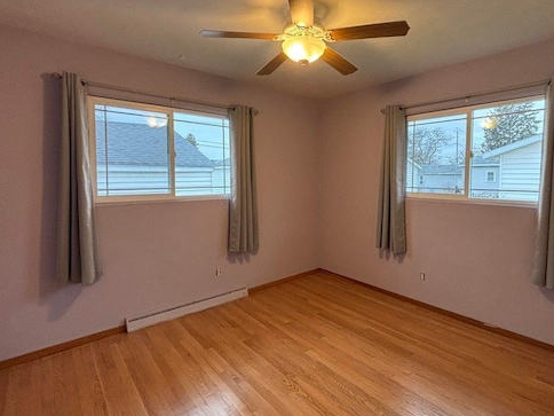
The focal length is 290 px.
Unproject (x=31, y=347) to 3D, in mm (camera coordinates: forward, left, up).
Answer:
(2531, 1886, -1069)

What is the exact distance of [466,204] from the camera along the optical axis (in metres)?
2.76

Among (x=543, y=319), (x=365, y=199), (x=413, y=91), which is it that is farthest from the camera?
(x=365, y=199)

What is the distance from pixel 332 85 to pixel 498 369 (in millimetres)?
3177

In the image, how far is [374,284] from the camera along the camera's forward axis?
3697 millimetres

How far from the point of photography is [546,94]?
214cm

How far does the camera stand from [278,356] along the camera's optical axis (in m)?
2.43

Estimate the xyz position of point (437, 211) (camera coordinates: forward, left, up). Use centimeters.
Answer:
(300, -173, -3)

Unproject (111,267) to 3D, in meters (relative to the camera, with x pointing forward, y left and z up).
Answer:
(2.82, 1.46, -0.52)

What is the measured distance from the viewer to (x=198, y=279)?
3.33m

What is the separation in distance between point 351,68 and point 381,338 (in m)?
2.28

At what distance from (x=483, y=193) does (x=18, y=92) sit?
400cm

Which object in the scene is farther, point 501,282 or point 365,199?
point 365,199

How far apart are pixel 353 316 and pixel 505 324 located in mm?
1370

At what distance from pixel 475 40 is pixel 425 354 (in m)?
2.58

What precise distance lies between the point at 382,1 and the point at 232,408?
269cm

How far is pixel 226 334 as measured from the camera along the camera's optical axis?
2.82 meters

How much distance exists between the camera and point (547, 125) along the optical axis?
211cm

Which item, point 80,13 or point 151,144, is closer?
point 80,13

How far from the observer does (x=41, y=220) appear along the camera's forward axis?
8.15 feet

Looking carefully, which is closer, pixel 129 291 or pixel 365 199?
pixel 129 291

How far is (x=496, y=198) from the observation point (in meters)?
2.58

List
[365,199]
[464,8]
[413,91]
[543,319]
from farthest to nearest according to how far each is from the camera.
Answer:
[365,199] > [413,91] > [543,319] > [464,8]
